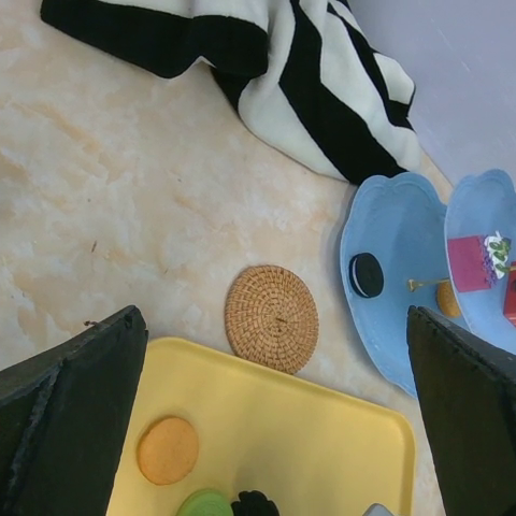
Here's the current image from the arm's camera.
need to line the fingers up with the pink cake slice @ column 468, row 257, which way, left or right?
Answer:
right
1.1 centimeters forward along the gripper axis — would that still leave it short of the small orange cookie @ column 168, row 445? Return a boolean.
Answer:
True
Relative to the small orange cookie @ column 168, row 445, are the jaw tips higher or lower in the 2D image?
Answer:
Higher
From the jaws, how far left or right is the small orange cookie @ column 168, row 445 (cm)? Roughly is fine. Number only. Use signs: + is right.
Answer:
-7
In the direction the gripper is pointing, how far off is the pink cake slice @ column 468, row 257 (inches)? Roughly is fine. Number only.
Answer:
7
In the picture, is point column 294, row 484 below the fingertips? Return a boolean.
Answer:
True
